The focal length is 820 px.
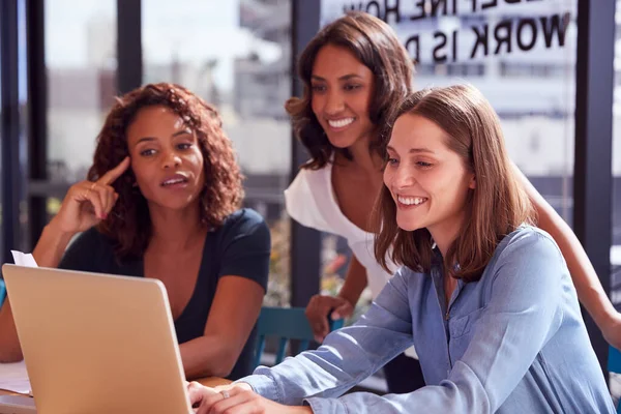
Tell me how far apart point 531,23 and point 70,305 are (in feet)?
5.32

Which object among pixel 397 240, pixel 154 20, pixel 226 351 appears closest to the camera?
pixel 397 240

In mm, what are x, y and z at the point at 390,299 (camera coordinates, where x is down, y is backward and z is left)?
(198, -1748, -172)

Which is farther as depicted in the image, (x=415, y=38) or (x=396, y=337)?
(x=415, y=38)

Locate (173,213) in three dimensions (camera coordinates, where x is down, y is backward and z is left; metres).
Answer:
(0.02, -2.45, 0.41)

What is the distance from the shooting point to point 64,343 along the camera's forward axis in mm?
1322

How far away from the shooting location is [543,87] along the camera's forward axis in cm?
248

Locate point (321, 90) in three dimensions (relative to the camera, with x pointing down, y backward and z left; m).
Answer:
(-0.34, -2.36, -0.03)

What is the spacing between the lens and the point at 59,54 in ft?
15.8

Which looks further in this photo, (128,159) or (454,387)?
(128,159)

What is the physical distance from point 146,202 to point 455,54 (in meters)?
1.09

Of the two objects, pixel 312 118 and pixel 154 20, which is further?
pixel 154 20

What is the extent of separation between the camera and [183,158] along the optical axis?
235cm

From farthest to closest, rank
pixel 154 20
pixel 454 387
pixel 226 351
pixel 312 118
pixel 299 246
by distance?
pixel 154 20 > pixel 299 246 > pixel 312 118 > pixel 226 351 > pixel 454 387

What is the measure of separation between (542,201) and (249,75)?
2187 millimetres

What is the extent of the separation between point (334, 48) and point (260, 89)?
1.54 meters

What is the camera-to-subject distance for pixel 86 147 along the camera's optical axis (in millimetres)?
4738

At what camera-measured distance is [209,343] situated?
2.05 m

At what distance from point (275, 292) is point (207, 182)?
1.46 m

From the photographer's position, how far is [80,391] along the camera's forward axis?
53.2 inches

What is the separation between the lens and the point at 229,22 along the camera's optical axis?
12.7ft

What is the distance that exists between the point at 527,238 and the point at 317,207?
1.12 meters

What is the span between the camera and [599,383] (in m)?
1.49
